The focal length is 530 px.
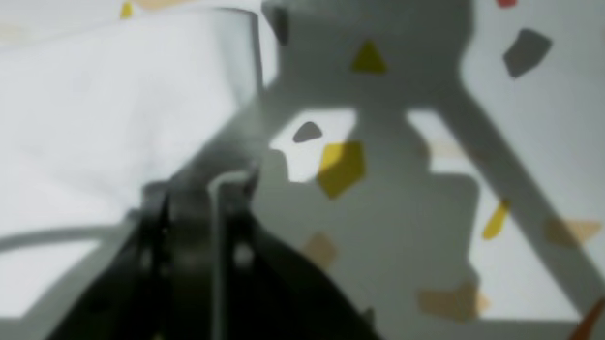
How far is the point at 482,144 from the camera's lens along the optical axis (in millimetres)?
149

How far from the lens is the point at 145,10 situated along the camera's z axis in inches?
5.19

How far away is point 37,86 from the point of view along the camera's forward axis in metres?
0.127

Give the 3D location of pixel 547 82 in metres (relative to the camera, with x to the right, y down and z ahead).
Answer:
(0.060, -0.021, 0.150)

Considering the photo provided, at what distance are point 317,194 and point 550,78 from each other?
6.5cm

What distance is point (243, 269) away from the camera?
9.6cm

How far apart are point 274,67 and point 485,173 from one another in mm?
61

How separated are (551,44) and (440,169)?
0.131ft

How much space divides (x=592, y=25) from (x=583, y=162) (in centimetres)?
3.4

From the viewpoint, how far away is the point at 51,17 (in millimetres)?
128

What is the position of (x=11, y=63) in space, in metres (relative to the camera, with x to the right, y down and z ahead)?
(-0.072, -0.027, 0.126)

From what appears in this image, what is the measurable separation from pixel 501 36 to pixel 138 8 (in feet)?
0.295

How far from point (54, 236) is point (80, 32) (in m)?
0.051

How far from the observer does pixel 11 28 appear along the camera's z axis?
126 mm

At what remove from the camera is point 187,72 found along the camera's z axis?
13.1 cm

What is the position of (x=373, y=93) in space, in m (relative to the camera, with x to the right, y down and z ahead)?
(0.017, -0.019, 0.143)

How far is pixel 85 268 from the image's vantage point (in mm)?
117

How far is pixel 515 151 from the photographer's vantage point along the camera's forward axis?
5.91 inches
